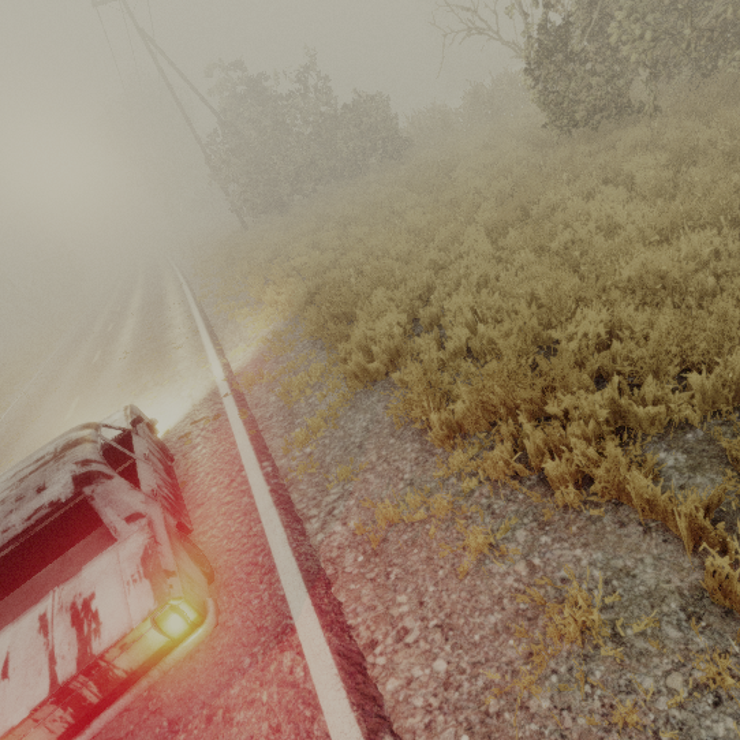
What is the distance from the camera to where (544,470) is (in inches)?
138

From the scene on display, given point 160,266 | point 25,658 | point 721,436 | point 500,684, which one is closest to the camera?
point 500,684

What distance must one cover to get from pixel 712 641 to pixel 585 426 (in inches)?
57.6

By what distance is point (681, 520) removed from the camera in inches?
94.9

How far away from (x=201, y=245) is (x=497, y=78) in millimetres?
21245

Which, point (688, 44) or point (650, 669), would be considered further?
point (688, 44)

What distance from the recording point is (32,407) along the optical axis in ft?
44.3

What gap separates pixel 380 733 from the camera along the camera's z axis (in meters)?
2.41

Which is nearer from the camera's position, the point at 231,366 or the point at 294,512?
the point at 294,512

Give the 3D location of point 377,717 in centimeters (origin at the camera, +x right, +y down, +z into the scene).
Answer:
(5, 206, 249)

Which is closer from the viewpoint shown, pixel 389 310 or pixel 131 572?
pixel 131 572

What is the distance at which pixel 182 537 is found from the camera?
3721mm

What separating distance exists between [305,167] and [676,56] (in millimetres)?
16516

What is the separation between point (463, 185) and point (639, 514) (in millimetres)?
10686

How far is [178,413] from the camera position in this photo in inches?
301

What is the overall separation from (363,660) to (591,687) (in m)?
1.39

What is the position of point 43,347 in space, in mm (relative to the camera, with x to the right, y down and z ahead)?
(-19791, -1297, 26951)

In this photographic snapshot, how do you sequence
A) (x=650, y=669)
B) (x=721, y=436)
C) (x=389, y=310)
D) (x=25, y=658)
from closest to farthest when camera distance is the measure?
(x=650, y=669)
(x=25, y=658)
(x=721, y=436)
(x=389, y=310)

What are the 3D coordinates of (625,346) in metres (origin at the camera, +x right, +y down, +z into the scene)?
(2.28, -0.21, 3.86)

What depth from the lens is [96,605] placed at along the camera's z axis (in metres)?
2.81
